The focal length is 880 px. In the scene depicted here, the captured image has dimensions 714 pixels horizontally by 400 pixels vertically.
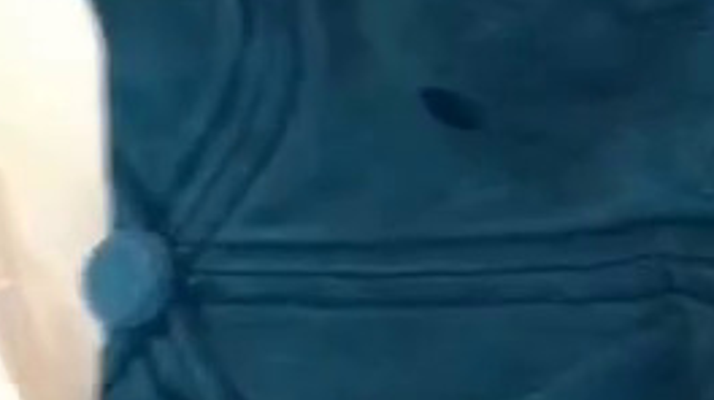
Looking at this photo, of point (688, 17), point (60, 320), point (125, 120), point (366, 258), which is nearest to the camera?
point (688, 17)

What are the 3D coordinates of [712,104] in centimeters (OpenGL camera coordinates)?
(4.5, 1.3, -10.8)

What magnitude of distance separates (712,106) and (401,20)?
0.148ft

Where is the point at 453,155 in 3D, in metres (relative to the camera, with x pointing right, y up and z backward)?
(0.014, 0.006, -0.127)

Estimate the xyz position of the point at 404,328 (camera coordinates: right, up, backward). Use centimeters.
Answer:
(0.7, -1.8, -12.5)

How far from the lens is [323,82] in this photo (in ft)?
0.444

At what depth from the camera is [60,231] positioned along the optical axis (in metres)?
0.182

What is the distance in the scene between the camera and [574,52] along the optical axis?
0.386 ft

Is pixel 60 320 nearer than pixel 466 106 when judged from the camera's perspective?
No

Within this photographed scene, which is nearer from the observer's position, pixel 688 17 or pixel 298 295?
pixel 688 17

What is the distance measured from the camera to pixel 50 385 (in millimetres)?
172

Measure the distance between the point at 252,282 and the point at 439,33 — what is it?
0.151ft

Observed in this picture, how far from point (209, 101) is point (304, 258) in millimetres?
29

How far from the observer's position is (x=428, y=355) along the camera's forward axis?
123 mm

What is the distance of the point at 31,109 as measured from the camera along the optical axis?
0.633 feet

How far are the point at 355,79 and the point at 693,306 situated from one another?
5.9 centimetres

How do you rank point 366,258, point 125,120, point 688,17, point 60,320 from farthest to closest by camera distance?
point 60,320
point 125,120
point 366,258
point 688,17

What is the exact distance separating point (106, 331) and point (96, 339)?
2.8 centimetres

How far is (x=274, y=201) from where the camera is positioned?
13.8 cm

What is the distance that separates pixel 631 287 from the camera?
0.364 feet

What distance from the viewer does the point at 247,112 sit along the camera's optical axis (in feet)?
0.461

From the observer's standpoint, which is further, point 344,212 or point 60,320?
point 60,320

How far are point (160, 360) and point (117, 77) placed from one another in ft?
0.149
